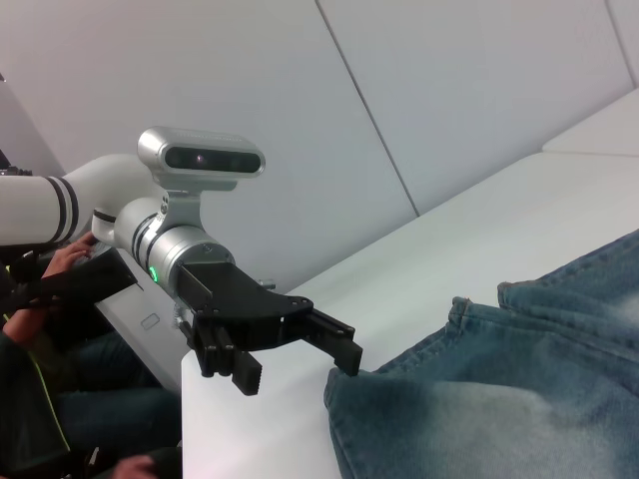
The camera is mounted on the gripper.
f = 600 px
### how far away is the spot at pixel (407, 368) from the camera in this shot
No need to be exact.
About 514mm

### What's the distance to the leg hem at (460, 319) from the camera position? No need to be exact.
About 527mm

### Depth-wise, which is further back, the spot at pixel (603, 19) or the spot at pixel (192, 16)?
The spot at pixel (603, 19)

### Depth reading at the spot at pixel (468, 198)? No need to be exact.
About 861mm

### Check if the spot at pixel (350, 76) is closer to camera than the spot at pixel (153, 401). Return a boolean.
True

### distance camera the spot at pixel (312, 167)
No need to be exact.
About 853mm

### how far apart the spot at pixel (153, 401) and the leg hem at (460, 319)
No need to be exact.
About 1085mm

### distance from the spot at pixel (192, 16) to the spot at pixel (350, 76)? No need to be exact.
About 222mm

